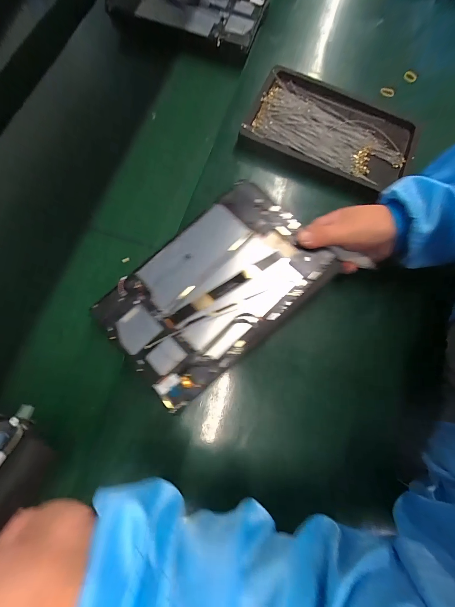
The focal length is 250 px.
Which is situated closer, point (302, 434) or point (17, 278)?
point (302, 434)

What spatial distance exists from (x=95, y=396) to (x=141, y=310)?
11.5 cm

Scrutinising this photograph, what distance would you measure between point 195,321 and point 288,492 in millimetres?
223

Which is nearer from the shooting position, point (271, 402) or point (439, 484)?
point (439, 484)

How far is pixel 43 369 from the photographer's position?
298 mm

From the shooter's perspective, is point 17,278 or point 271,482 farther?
point 17,278

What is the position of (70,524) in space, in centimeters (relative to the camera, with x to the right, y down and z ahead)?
(-9.6, 13.5, 15.6)

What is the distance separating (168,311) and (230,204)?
14.6 cm

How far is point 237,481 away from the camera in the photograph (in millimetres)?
288

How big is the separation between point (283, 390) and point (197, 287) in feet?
0.521

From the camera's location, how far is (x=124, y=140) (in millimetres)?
633

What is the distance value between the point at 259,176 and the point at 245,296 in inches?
8.20

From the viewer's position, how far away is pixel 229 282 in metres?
0.286

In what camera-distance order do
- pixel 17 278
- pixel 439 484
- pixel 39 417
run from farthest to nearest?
pixel 17 278 > pixel 39 417 > pixel 439 484

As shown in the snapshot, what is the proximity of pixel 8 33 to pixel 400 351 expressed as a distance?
0.855 meters

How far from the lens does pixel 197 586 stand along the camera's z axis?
13.5cm

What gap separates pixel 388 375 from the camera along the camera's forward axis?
1.013 feet

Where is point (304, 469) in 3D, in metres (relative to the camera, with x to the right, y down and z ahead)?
(0.089, 0.190, 0.292)

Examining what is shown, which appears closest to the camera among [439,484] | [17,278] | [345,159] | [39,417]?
[439,484]

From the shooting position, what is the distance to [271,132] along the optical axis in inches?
14.68

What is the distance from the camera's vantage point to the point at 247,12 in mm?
453

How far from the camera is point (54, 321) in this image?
322 millimetres

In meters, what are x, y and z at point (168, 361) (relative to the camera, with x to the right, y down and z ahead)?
(-0.061, 0.060, 0.264)
